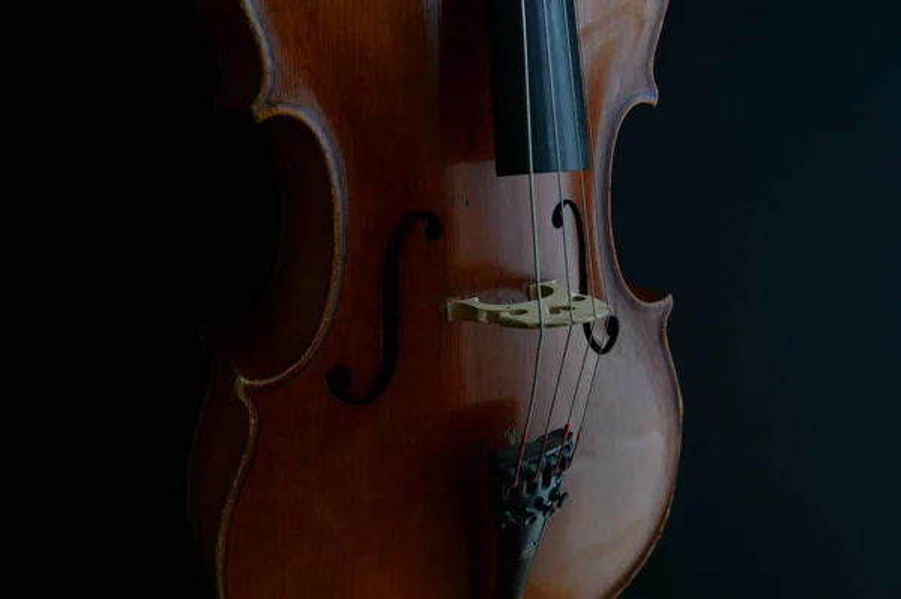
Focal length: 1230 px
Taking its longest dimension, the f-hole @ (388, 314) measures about 13.0 cm.
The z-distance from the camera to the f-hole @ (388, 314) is 78.2 cm.
